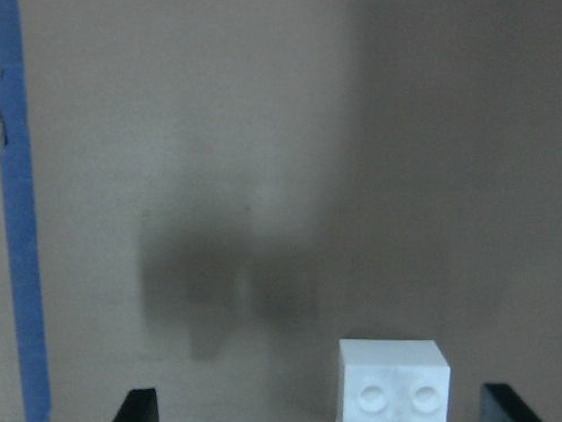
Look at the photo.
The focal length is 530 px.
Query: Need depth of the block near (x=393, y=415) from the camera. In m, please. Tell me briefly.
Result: The distance from the camera to the block near (x=393, y=415) is 0.160 meters.
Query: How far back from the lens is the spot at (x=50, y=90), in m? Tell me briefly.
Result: Relative to the camera, the spot at (x=50, y=90) sits at a depth of 0.164 meters.
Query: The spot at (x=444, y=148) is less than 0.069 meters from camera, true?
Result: nope
